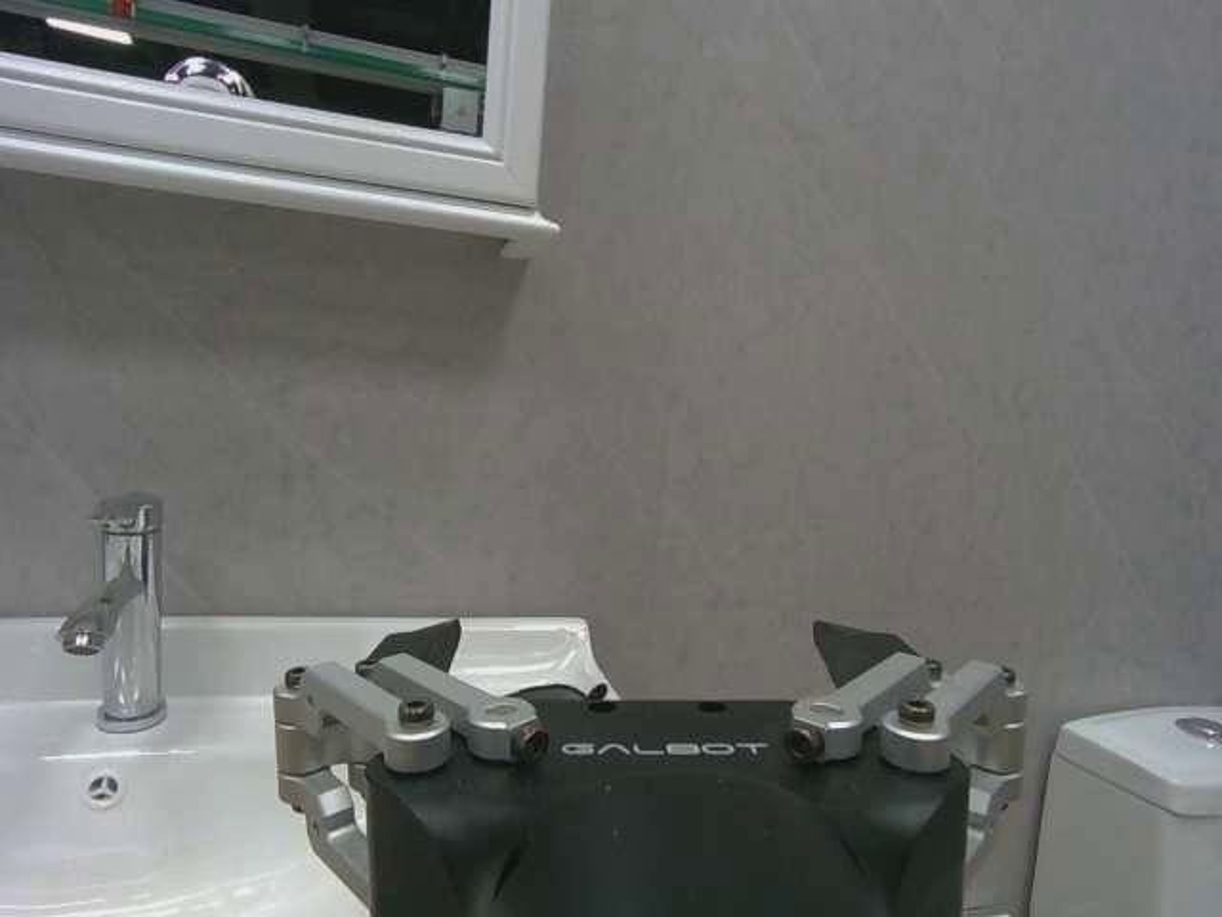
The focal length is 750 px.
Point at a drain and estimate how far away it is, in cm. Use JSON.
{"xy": [104, 791], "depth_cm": 56.8}
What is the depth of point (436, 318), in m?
0.730
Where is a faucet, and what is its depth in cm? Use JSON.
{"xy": [100, 631], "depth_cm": 50.9}
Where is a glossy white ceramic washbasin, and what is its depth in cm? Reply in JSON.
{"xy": [159, 822], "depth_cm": 57.4}
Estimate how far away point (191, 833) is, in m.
0.578
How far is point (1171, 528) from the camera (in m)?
1.042
